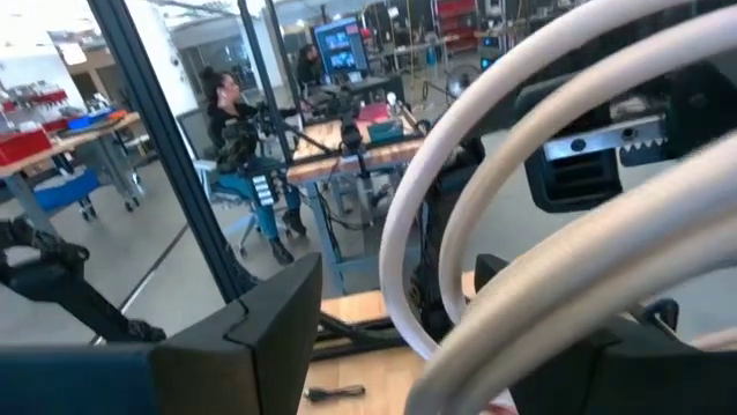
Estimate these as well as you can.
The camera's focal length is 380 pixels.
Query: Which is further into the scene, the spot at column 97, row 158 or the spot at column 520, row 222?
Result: the spot at column 97, row 158
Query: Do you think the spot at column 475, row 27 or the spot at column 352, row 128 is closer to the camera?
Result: the spot at column 352, row 128
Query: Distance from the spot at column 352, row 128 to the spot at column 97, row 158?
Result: 12.6 feet
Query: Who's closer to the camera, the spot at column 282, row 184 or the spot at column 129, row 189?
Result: the spot at column 282, row 184
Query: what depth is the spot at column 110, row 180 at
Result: 14.8 feet
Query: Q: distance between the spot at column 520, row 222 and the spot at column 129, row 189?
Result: 14.8 feet
